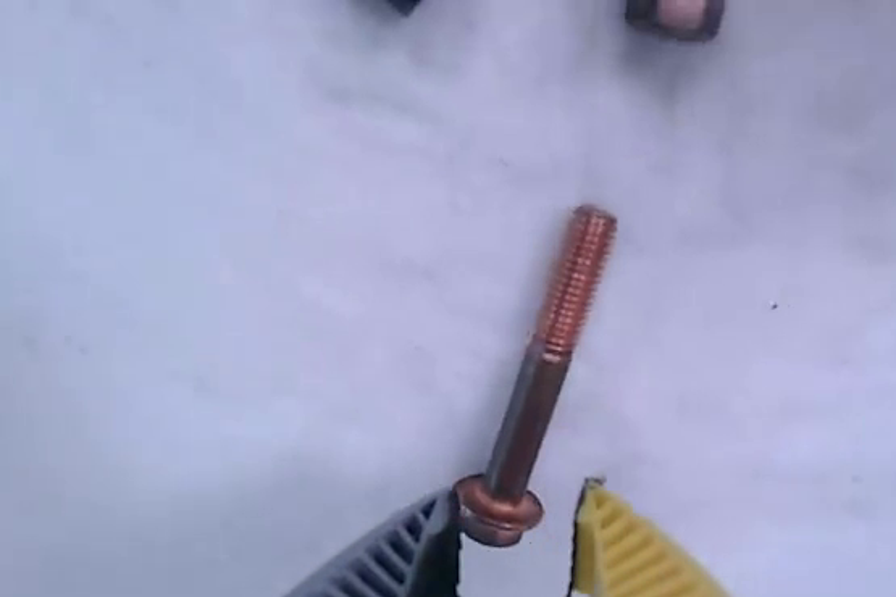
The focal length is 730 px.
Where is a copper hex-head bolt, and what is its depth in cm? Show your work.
Location: (498, 504)
Endpoints: (487, 545), (573, 212)
Size in the image = √((573 - 487)² + (545 - 212)²) = 344 px
Real size ≈ 7.4 cm
Depth = focal length × real size / size in the image = 730 × 7.4 / 344 = 15.7 cm
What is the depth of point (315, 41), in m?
0.137
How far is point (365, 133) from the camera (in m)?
0.145
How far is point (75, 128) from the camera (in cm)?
14.0
